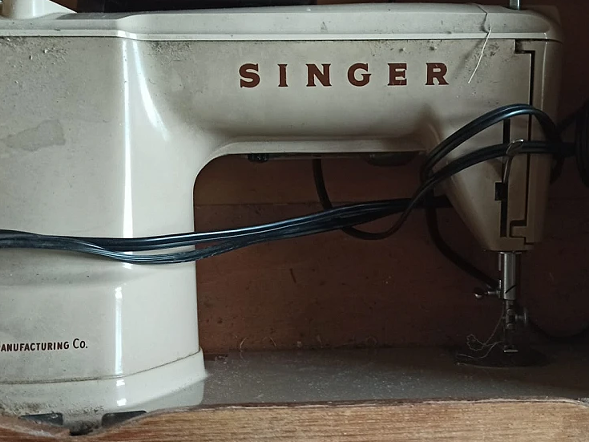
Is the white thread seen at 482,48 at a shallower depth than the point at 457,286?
yes
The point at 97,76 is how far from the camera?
~52.6 centimetres
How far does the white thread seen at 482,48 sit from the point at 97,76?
~22.0 centimetres
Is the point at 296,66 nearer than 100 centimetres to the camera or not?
yes
